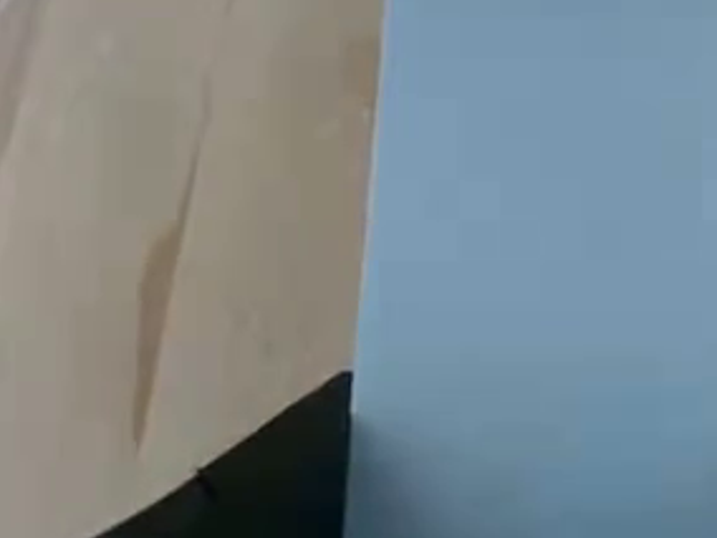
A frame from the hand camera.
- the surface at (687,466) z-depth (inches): 3
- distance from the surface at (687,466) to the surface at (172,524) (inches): 2
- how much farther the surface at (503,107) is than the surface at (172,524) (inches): 1
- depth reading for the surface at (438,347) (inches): 3
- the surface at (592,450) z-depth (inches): 3
